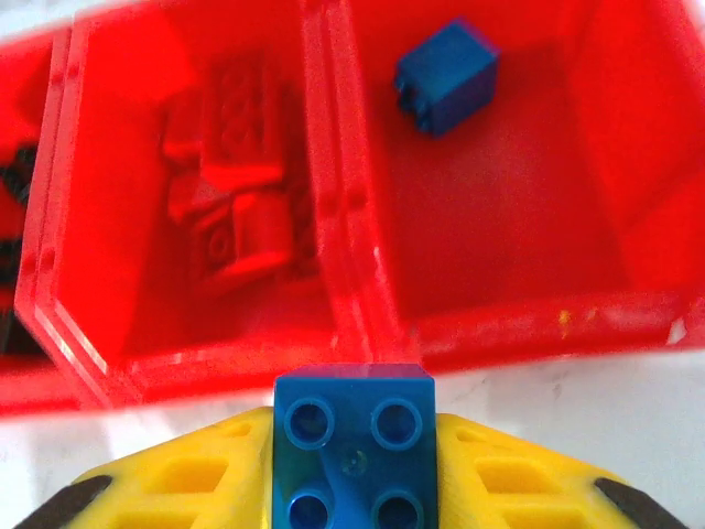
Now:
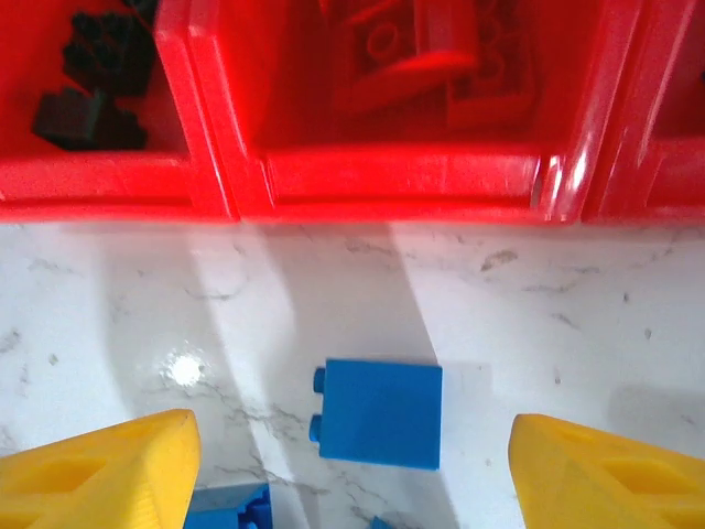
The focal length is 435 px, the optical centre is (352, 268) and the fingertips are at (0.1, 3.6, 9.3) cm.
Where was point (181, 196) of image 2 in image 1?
[72, 400]
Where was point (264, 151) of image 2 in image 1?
[127, 361]
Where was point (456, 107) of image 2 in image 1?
[286, 287]
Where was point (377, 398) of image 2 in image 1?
out of view
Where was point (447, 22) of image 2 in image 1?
[262, 229]
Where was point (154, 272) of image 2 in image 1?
[74, 451]
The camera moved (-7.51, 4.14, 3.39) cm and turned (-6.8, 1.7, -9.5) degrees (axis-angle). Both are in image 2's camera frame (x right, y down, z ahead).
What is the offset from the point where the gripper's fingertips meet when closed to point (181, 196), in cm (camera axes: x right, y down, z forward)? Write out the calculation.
Same point in image 1: (72, 400)
Lens distortion: small
Corrected for the turn = (72, 400) rotated by (6.8, -1.7, 9.5) degrees = (46, 299)
Parallax in x = 46 − 181 = -135 px
Pixels from centre = 46 − 352 = -306 px
Depth = (focal length × move right − pixels from centre × move ahead) / parallax = (435 × (-7.51) − (-306) × 3.39) / (-135) = (-3266.85 − (-1037.34)) / (-135) = -2229.51 / (-135) = 16.5 cm
Right of the camera = (x − centre x) × depth / focal length = (181 − 352) × 16.5 / 435 = -6.5 cm
Down from the camera = (y − centre y) × depth / focal length = (196 − 268) × 16.5 / 435 = -2.7 cm
Offset = (right, down, depth) − fingertips = (-6.5, -2.7, 16.5) − (0.1, 3.6, 9.3) = (-6.6, -6.3, 7.2) cm
Between the fingers? no
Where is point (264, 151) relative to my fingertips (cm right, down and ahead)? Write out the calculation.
Same point in image 1: (127, 361)
Lens distortion: small
Corrected for the turn = (127, 361) rotated by (6.8, -1.7, 9.5) degrees = (105, 270)
Parallax in x = 105 − 264 = -159 px
Pixels from centre = 105 − 352 = -247 px
Depth = (focal length × move right − pixels from centre × move ahead) / parallax = (435 × (-7.51) − (-247) × 3.39) / (-159) = (-3266.85 − (-837.33)) / (-159) = -2429.52 / (-159) = 15.3 cm
Right of the camera = (x − centre x) × depth / focal length = (264 − 352) × 15.3 / 435 = -3.1 cm
Down from the camera = (y − centre y) × depth / focal length = (151 − 268) × 15.3 / 435 = -4.1 cm
Offset = (right, down, depth) − fingertips = (-3.1, -4.1, 15.3) − (0.1, 3.6, 9.3) = (-3.2, -7.7, 6.0) cm
Between the fingers? no
